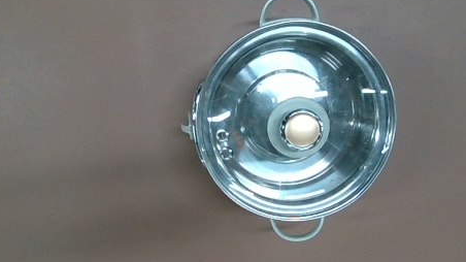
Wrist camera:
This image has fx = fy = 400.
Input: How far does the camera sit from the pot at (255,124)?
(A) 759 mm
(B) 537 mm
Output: B
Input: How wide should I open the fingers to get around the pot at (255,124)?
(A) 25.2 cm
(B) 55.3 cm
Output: A
